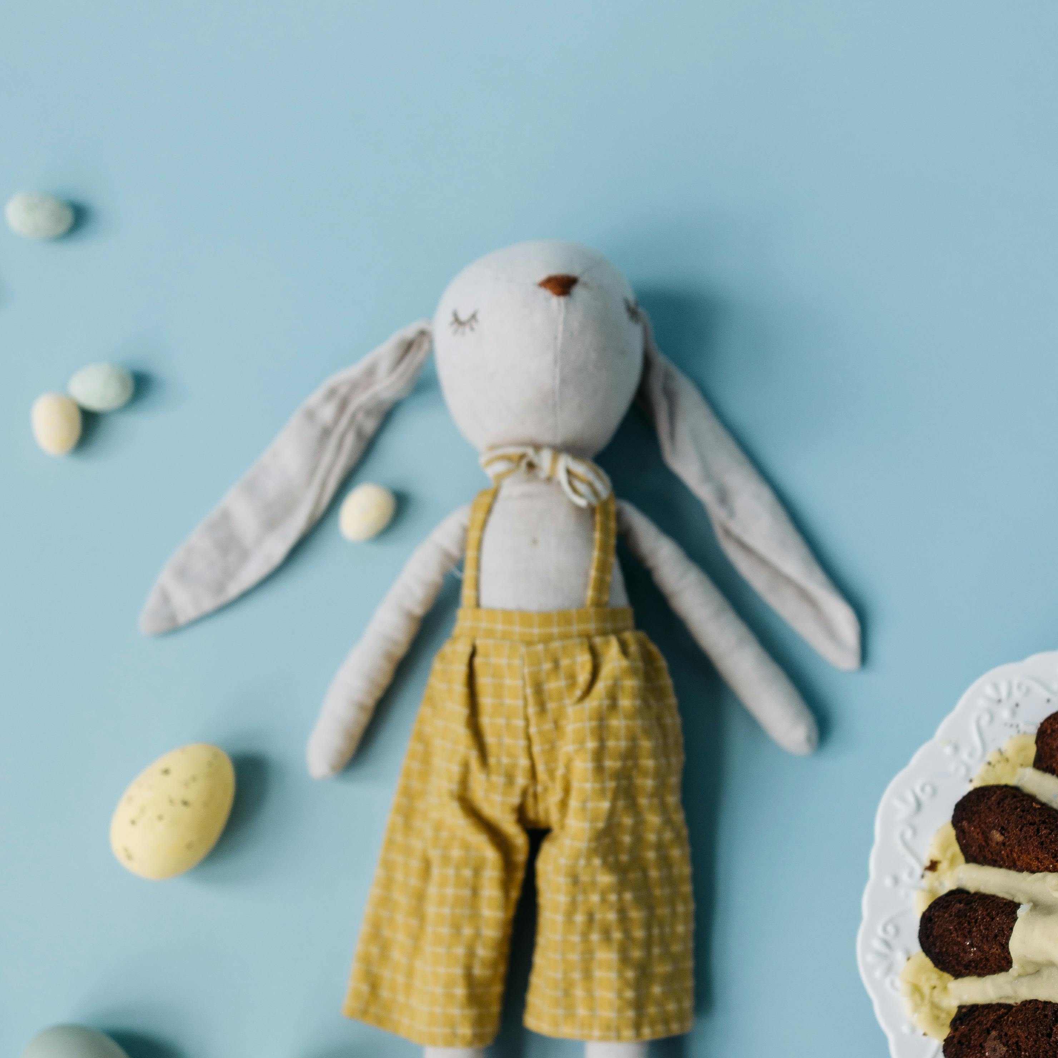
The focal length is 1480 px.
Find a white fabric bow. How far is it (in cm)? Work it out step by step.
Location: (552, 470)
Opposite edges: (483, 454), (610, 488)
Size in pixels = sqrt((610 - 483)**2 + (488 - 454)**2) = 131 px
Physical size ~ 4.9 cm
Depth = focal length * physical size / size in pixels = 1480 * 4.9 / 131 = 55.4 cm
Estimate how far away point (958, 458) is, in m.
0.604
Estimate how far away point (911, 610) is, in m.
0.598
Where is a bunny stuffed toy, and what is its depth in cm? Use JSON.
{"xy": [532, 743], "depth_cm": 54.2}
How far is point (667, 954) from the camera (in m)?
0.547
